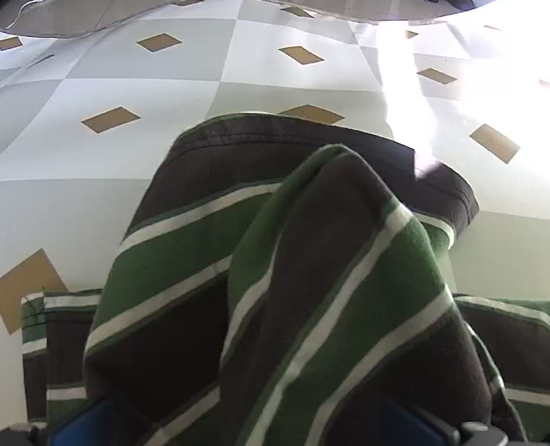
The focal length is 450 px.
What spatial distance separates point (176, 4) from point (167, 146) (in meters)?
0.422

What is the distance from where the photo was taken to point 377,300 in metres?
0.135

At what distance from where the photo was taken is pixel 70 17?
1.320 m

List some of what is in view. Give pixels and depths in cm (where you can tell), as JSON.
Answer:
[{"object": "cloth", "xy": [397, 285], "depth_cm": 13.6}, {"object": "shirt", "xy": [298, 305]}]

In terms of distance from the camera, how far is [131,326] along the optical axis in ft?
0.566

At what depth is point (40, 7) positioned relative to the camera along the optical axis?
55.83 inches

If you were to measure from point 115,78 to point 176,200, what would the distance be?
30.7 cm

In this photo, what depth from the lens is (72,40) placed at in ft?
1.983

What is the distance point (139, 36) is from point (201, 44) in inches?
3.45

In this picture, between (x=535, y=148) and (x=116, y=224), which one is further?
(x=535, y=148)

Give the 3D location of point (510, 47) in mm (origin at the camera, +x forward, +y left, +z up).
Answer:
(595, -368, 291)

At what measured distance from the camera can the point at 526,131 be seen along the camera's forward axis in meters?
0.404

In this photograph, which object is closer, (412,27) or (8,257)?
(8,257)

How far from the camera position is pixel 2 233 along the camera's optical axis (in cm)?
26.2

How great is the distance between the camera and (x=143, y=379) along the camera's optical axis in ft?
0.552

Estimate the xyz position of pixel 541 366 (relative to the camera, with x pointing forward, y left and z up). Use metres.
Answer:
(0.203, -0.147, -0.071)

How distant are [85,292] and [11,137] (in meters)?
0.218

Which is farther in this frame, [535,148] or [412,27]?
[412,27]
